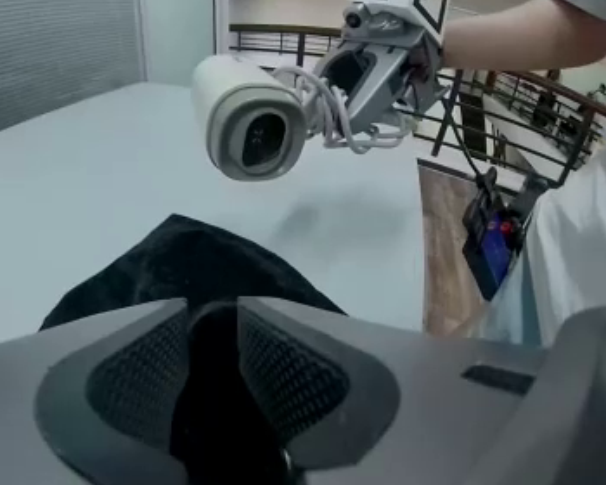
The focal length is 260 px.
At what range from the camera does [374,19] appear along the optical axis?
21.5 cm

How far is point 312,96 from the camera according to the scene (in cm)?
20.8

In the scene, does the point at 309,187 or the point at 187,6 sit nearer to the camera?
the point at 309,187

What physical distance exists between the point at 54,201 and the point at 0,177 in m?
0.176

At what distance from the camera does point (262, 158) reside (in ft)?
0.595

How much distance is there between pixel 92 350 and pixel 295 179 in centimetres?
37.3

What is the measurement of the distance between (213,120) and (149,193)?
0.754ft

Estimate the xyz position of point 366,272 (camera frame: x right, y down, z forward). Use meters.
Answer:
(0.068, 0.033, 0.301)

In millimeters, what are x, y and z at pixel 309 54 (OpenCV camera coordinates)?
(153, -1624, 1972)

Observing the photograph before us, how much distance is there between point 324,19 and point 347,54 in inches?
161.60

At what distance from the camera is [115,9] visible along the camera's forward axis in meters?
0.760

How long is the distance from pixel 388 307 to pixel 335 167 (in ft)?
0.858

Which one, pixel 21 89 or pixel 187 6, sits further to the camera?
pixel 187 6

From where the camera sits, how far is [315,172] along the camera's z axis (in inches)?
16.85

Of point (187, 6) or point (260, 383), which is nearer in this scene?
point (260, 383)

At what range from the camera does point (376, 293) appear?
0.930 ft

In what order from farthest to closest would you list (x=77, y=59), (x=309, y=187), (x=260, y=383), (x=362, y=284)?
(x=77, y=59) → (x=309, y=187) → (x=362, y=284) → (x=260, y=383)

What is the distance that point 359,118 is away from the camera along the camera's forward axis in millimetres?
229

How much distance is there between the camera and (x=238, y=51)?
6.816 ft

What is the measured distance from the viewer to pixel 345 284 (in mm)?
284

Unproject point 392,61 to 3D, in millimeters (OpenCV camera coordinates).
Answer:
(95, -161, 215)

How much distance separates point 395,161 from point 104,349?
533mm

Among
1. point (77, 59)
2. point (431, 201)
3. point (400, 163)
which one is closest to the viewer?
point (400, 163)
